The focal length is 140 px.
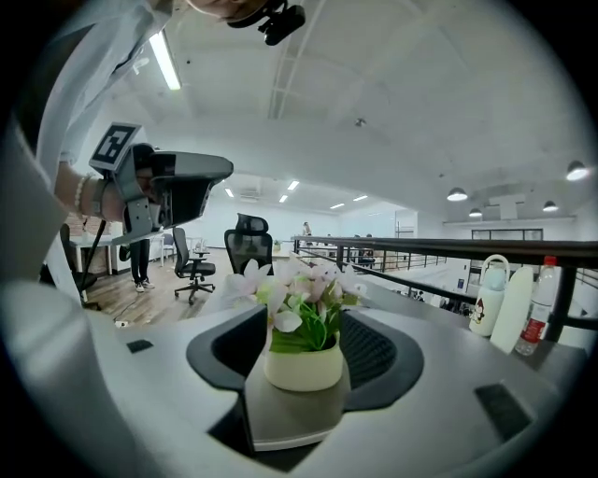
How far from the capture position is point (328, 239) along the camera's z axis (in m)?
1.481

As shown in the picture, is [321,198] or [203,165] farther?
[321,198]

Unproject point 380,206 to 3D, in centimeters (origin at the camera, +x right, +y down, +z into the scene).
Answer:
(355.7, -129.0, 562.1)

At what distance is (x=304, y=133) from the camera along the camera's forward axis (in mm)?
2580

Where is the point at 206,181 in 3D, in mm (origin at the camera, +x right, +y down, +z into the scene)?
(-137, -81, 181)

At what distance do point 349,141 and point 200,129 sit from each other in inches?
127.73

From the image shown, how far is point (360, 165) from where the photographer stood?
298.7cm

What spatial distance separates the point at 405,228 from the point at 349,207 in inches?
96.89

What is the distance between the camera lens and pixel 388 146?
9.659ft

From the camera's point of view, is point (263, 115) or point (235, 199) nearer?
point (263, 115)

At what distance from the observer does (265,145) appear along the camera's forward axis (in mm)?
2471

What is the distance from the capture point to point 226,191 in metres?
5.668

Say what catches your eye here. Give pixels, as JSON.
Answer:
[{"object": "cream pot", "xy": [301, 367]}]

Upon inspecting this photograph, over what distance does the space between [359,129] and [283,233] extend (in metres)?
4.682

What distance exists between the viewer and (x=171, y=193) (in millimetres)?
157

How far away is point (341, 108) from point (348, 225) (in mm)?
4411

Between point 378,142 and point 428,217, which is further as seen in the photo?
point 428,217

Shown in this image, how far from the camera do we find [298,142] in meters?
2.594
